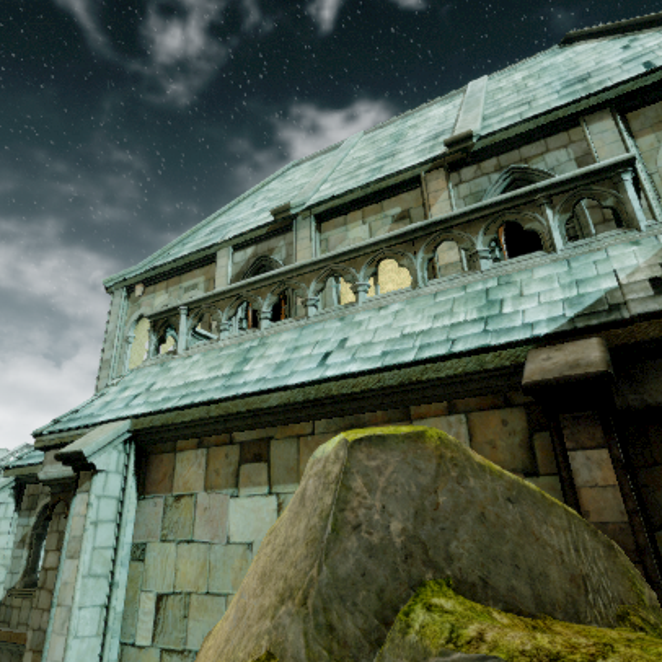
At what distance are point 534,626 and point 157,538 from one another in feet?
20.3

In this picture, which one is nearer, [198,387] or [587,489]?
[587,489]

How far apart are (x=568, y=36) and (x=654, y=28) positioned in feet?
10.6

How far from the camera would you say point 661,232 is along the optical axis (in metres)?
6.36

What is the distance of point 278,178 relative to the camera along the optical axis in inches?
755

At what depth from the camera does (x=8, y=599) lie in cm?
1265

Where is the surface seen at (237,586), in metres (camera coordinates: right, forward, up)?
(-1.23, 7.08, -3.21)

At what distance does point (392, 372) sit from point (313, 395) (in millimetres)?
1120

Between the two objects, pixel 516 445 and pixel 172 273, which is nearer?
pixel 516 445

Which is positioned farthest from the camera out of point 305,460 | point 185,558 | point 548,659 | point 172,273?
point 172,273

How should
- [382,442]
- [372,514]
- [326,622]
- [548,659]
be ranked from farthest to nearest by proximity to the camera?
1. [382,442]
2. [372,514]
3. [326,622]
4. [548,659]

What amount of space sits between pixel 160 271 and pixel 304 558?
12.7m

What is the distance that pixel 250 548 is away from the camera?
23.4ft

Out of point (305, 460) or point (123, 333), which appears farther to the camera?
point (123, 333)

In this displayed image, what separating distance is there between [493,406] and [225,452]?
3.87 m

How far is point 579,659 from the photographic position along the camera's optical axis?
8.20 ft

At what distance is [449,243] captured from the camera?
10.5 metres

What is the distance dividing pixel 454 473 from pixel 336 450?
0.86m

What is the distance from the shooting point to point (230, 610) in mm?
4743

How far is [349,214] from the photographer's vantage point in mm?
12218

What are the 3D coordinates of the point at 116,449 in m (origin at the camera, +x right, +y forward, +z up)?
(-3.44, 8.38, -1.84)

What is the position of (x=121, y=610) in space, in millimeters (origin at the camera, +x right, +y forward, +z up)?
(-3055, 7892, -3972)

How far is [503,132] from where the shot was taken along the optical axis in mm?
10406
